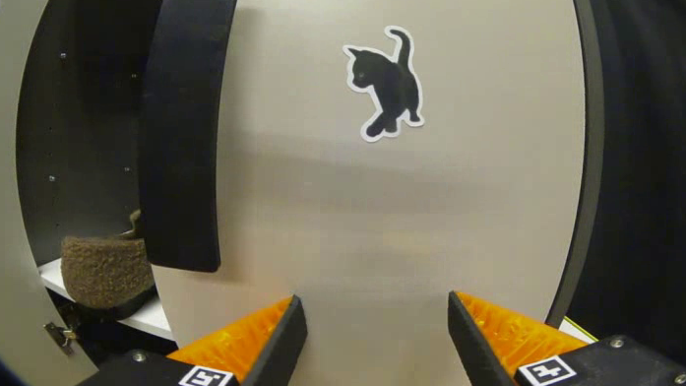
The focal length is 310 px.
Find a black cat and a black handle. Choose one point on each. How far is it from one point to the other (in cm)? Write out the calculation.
Black cat: at (382, 75), depth ~ 13.8 cm
Black handle: at (198, 8), depth ~ 8.9 cm
Difference across the image ~ 7.0 cm
Depth difference = 13.8 - 8.9 = 4.9 cm
Total distance = sqrt(difference across the image**2 + depth difference**2) = sqrt(7.0**2 + 4.9**2) = 8.5 cm
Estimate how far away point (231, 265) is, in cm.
13.1
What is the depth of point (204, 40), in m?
0.09
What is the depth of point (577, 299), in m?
0.60
